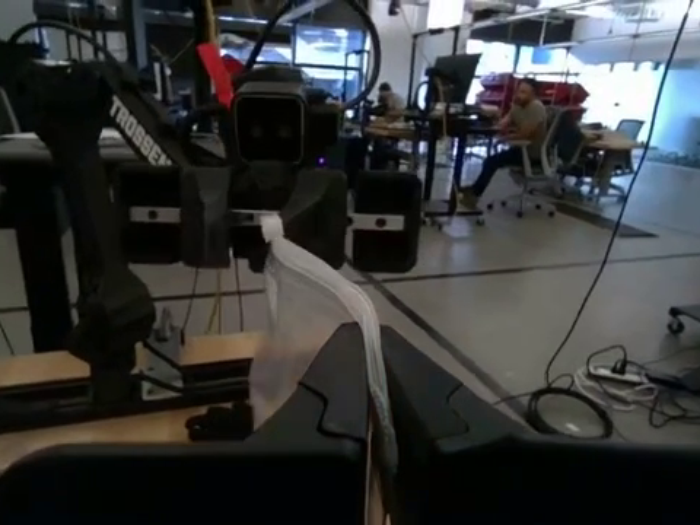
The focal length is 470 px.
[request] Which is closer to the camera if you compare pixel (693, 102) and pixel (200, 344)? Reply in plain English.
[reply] From the camera's viewpoint, the closer of pixel (693, 102) and pixel (200, 344) is pixel (200, 344).
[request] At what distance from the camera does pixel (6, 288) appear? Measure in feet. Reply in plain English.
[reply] The range from the camera to pixel (6, 288) is 8.1 ft.
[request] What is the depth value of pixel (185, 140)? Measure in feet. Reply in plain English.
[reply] Relative to the camera, pixel (185, 140) sits at a depth of 1.4 ft.
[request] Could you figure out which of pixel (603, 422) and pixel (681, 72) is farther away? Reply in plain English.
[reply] Of pixel (603, 422) and pixel (681, 72), the one with the larger depth is pixel (681, 72).
